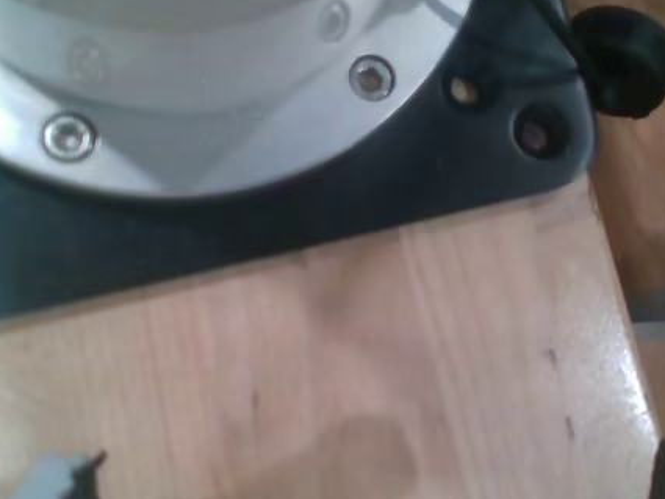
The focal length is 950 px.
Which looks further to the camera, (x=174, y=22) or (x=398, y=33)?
(x=398, y=33)

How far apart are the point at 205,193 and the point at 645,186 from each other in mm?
912

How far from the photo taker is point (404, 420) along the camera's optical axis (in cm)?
18.8

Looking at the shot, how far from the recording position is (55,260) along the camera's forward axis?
0.585ft

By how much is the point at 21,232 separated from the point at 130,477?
0.05 metres

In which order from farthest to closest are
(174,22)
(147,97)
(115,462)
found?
(115,462) → (147,97) → (174,22)

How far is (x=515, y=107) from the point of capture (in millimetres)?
194

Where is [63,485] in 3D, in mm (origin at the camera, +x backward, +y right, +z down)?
(-122, -33, 29)

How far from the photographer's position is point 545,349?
0.635 ft

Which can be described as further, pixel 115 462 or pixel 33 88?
pixel 115 462

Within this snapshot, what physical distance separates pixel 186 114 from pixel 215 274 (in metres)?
0.06

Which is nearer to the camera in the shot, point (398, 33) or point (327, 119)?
point (398, 33)

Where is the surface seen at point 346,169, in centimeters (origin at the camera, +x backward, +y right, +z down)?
(-16.9, 0.2, -1.4)

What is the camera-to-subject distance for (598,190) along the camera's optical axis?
3.258 feet

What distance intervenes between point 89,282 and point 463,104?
7.5cm

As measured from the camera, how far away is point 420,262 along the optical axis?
0.627ft

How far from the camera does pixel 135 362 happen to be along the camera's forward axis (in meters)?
0.18

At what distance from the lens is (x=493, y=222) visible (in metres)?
0.19

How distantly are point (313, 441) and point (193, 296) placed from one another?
3.6 cm

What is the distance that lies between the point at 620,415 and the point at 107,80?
0.13m

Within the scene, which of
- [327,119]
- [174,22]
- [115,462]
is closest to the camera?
[174,22]

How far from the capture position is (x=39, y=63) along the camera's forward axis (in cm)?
11.7

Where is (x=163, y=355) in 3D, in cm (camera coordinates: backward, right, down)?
(-18.3, -3.1, 2.0)
